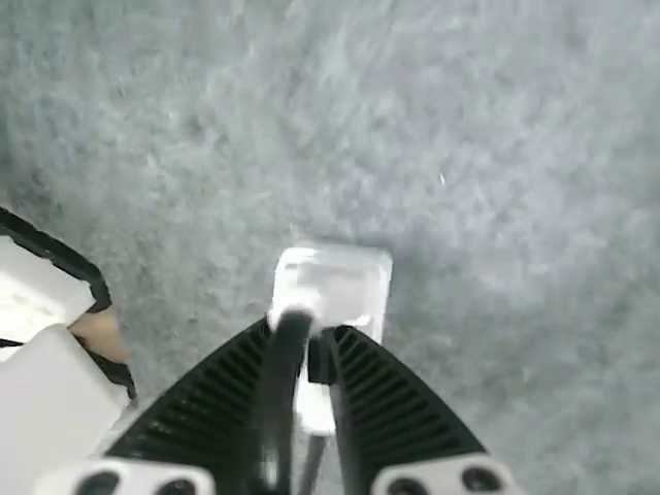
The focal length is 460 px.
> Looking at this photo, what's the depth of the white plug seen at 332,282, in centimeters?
Around 12.8 cm.
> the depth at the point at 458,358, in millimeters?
Estimated at 153 mm.
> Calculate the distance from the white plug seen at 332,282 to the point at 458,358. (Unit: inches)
About 2.2 in, straight-line.
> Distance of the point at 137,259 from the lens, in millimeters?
I'd say 162 mm.
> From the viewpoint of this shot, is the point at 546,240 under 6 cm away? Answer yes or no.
No
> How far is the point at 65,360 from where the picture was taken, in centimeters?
16.0 cm, roughly.
